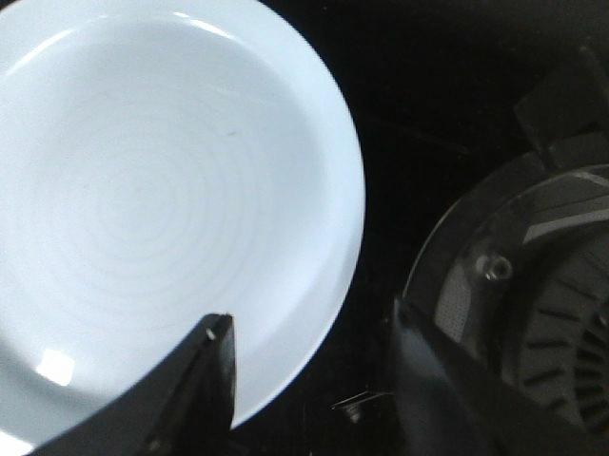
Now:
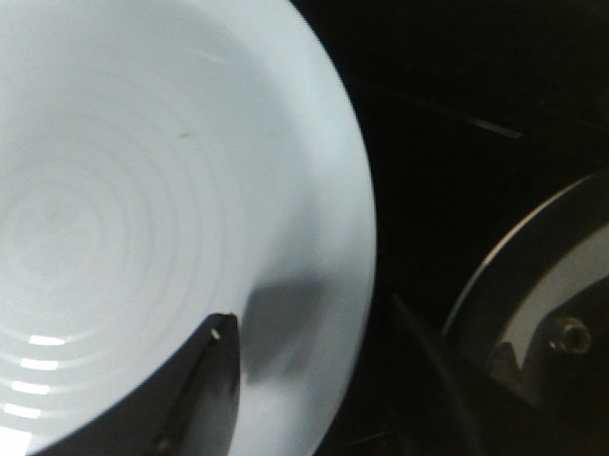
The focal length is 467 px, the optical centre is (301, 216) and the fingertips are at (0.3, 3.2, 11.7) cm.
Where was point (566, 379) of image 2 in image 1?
[496, 300]
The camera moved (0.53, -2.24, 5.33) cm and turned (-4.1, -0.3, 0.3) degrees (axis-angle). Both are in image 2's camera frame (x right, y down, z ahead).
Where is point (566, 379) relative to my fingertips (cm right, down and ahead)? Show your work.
Same point in image 1: (496, 300)
Lens distortion: small
Without the rotation = (496, 300) rotated by (4.1, 0.3, -0.3) degrees = (497, 265)
Shift in y = 265 - 379 = -114 px
Pixels from centre = 265 - 216 = 49 px
Depth = (focal length × move down - pixels from centre × move ahead) / shift = (467 × (-2.24) - 49 × 5.33) / (-114) = (-1046.08 - 261.17) / (-114) = -1307.25 / (-114) = 11.5 cm
Right of the camera = (x - centre x) × depth / focal length = (566 - 301) × 11.5 / 467 = 6.5 cm
Down from the camera = (y - centre y) × depth / focal length = (379 - 216) × 11.5 / 467 = 4.0 cm
Offset = (right, down, depth) - fingertips = (6.5, 4.0, 11.5) - (0.3, 3.2, 11.7) = (6.2, 0.8, -0.2) cm
Would closing now pinch that exact spot? no
